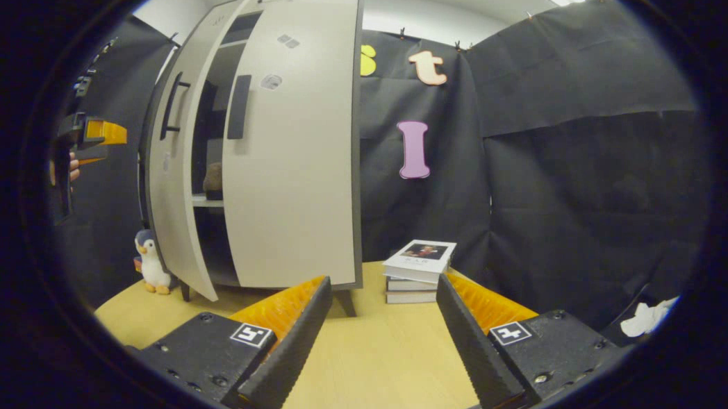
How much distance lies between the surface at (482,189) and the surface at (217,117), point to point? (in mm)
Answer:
Roughly 1234 mm
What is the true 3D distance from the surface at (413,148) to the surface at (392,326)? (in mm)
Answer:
Roughly 807 mm
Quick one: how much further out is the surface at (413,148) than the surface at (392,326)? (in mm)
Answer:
Roughly 526 mm
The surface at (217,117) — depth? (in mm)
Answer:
Roughly 591 mm
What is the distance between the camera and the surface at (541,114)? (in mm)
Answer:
Roughly 627 mm
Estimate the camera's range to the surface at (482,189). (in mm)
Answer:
Roughly 1021 mm
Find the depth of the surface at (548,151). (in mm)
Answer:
Roughly 662 mm
